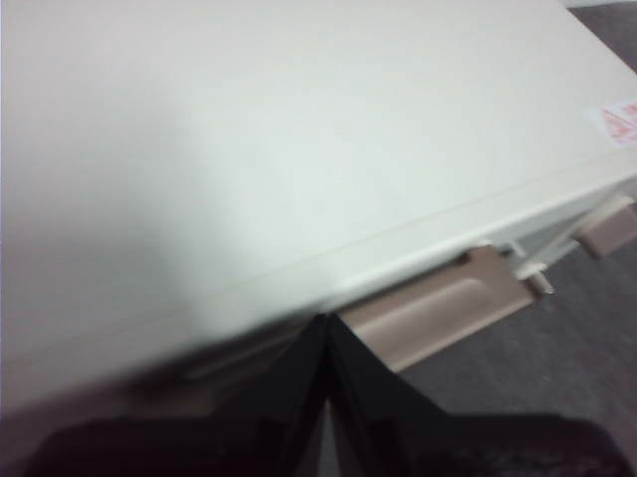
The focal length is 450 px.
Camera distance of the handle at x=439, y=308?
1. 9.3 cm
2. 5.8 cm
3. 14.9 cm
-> 3
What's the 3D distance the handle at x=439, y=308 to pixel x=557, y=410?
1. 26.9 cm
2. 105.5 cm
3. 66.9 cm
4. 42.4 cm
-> 1
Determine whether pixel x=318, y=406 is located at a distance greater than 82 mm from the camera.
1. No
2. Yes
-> 2
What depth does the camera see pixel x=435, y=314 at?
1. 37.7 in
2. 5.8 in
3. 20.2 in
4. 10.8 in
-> 2
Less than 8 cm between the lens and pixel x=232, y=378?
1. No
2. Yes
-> 1
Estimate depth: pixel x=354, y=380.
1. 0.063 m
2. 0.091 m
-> 2
